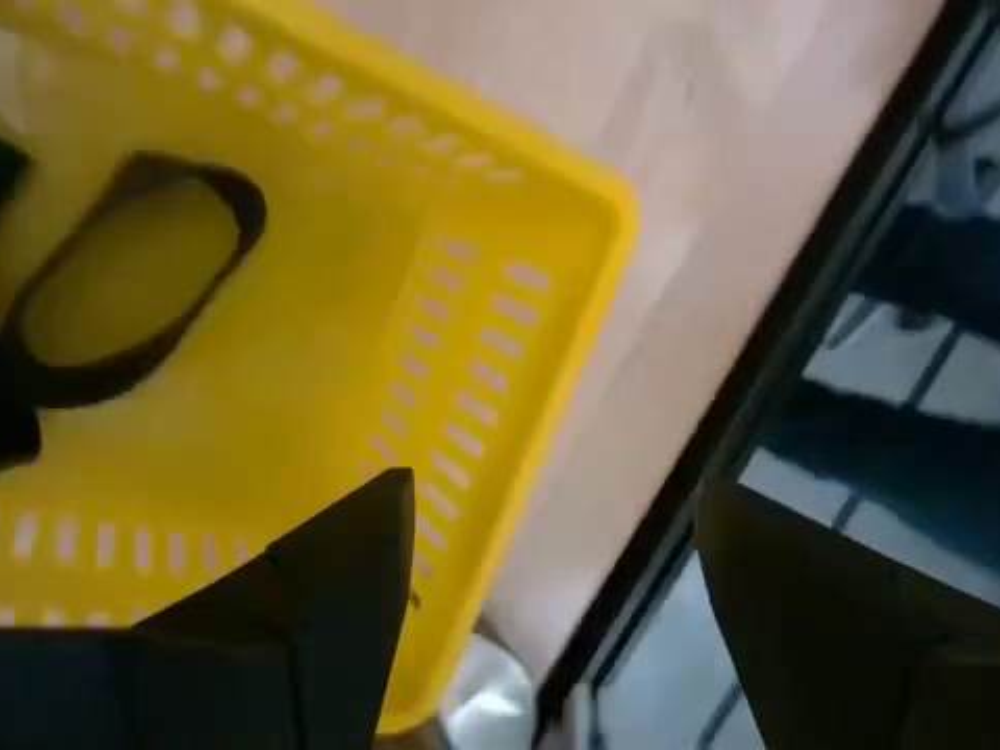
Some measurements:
**Teleop check — nudging the hand 6 cm forward, would it still be short of the yellow tray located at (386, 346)?**
Yes.

**Compute the lateral displacement of the yellow tray from the center of the fingertips.**
Left by 4 cm.

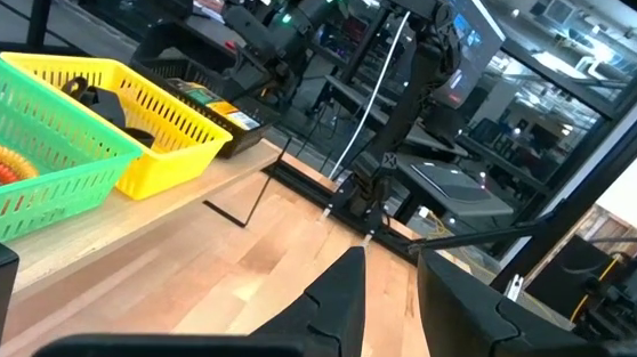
**Teleop check — nudging the hand 8 cm forward, would it still be short of the green tray located at (80, 154)?**
Yes.

**Compute the lateral displacement of the green tray located at (80, 154) from the center of the fingertips.**
Left by 23 cm.

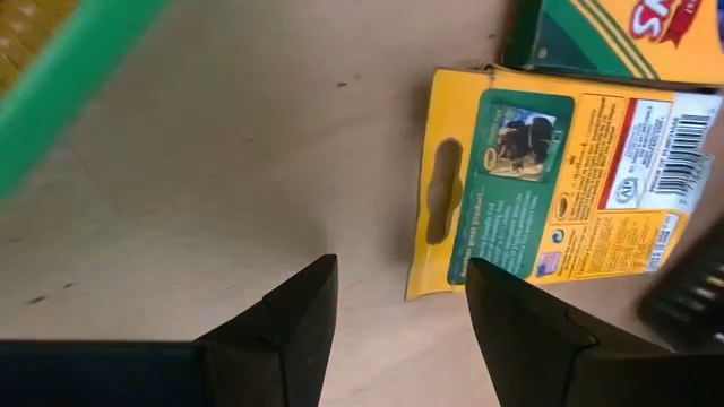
**Compute the lateral displacement of the green tray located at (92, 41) from the center of the fingertips.**
Left by 7 cm.

